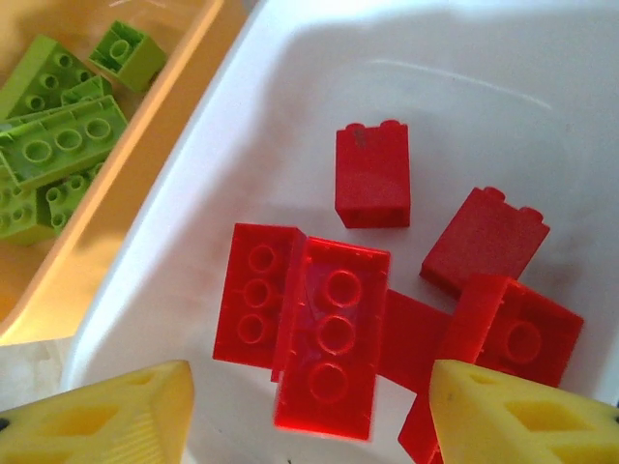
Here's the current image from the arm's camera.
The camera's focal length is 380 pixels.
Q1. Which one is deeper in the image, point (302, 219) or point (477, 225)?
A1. point (302, 219)

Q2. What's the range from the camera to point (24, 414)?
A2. about 7 cm

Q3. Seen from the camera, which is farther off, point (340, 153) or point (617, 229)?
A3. point (340, 153)

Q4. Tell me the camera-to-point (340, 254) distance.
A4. about 14 cm

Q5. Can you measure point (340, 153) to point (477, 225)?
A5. about 6 cm

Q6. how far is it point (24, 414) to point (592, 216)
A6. about 18 cm

